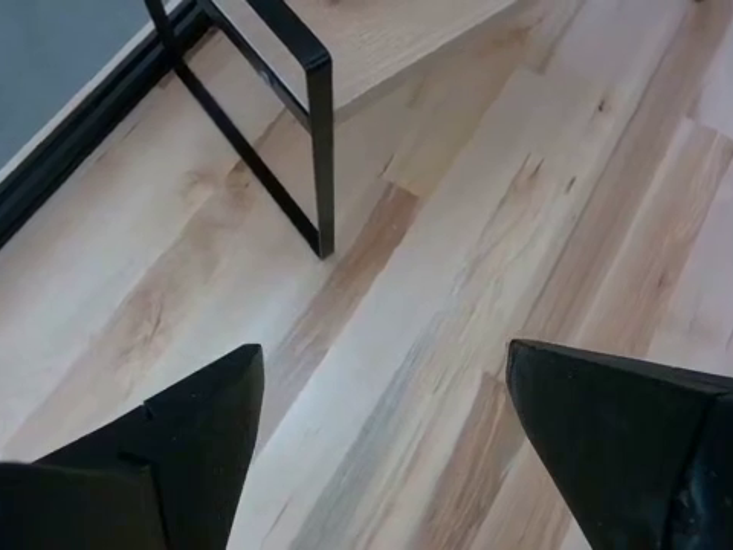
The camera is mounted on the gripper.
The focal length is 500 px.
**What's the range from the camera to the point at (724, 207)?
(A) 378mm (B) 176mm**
(A)

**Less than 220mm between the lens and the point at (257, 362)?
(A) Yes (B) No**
(A)

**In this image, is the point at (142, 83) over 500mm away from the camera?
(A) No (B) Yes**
(A)

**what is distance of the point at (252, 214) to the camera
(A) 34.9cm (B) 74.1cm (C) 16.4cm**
(A)

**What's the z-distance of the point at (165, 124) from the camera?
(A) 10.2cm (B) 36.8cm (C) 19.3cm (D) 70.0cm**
(B)

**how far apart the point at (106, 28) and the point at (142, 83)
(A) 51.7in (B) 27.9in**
(A)

